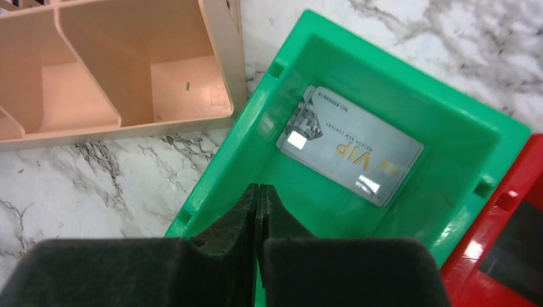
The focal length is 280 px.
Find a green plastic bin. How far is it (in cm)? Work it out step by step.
Position in the image: (474, 139)
Opposite edges: (240, 115), (453, 247)
Span in pixels = sqrt((453 - 240)^2 + (247 - 115)^2) = 251 px
Physical span ≈ 11.8 cm
Depth = focal length * physical span / span in pixels = 280 * 11.8 / 251 = 13.2 cm
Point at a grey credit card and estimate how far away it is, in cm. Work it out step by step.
Position in the image: (342, 141)
Opposite edges: (296, 115), (404, 177)
Span in pixels = sqrt((404 - 296)^2 + (177 - 115)^2) = 125 px
Physical span ≈ 9.0 cm
Depth = focal length * physical span / span in pixels = 280 * 9.0 / 125 = 20.2 cm
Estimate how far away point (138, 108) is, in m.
0.211
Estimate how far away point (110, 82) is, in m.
0.184
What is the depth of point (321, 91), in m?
0.207
